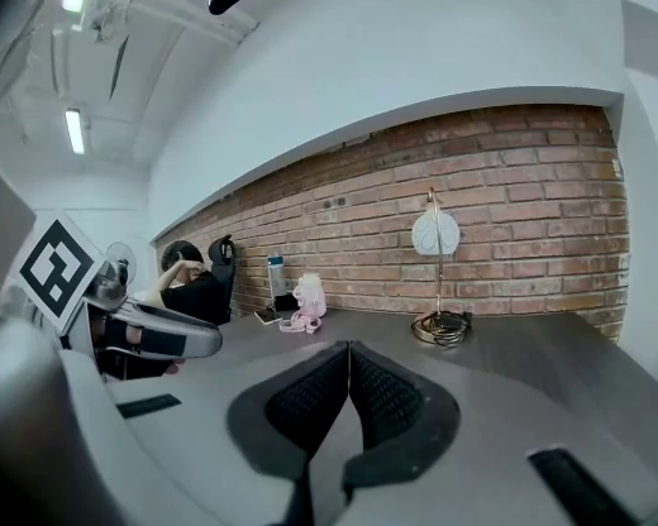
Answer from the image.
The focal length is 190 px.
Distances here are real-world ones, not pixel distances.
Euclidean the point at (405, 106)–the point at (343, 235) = 50.4 cm
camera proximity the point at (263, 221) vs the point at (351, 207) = The point at (351, 207)
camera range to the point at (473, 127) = 42.2 cm
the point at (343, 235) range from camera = 75.4 cm
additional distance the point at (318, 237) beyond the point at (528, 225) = 44.5 cm
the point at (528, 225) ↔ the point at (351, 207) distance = 61.6 cm
